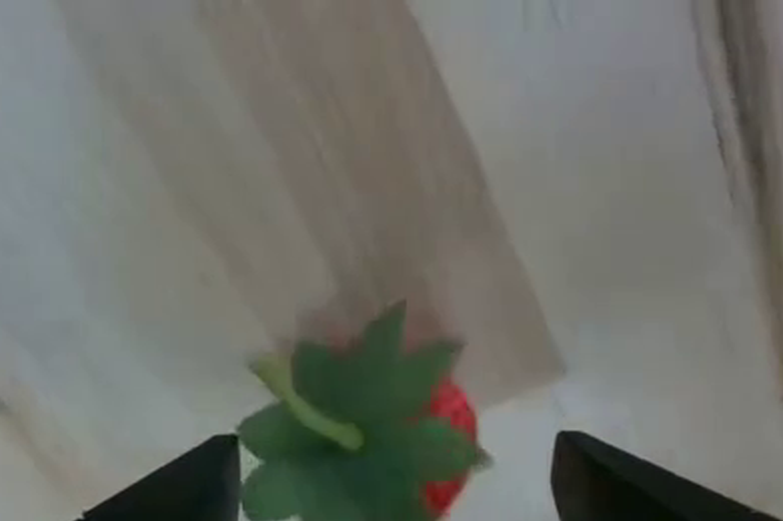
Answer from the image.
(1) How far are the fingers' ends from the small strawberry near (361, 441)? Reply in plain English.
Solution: The distance from the fingertips to the small strawberry near (361, 441) is 0.5 in.
